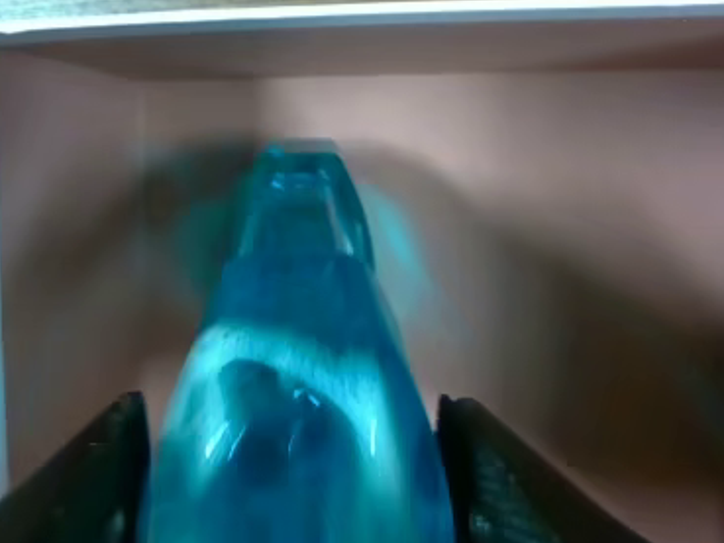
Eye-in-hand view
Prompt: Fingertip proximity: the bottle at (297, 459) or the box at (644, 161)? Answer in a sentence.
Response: In the comparison of the bottle at (297, 459) and the box at (644, 161), the gripper's nearest is the bottle.

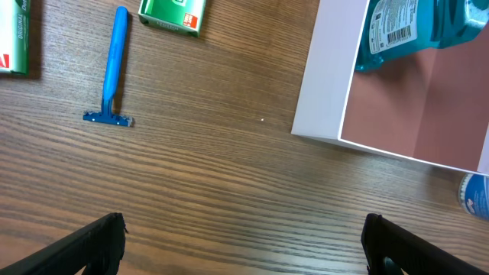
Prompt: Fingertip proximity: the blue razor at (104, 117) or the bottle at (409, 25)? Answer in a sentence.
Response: In the comparison of the blue razor at (104, 117) and the bottle at (409, 25), the gripper's nearest is the blue razor.

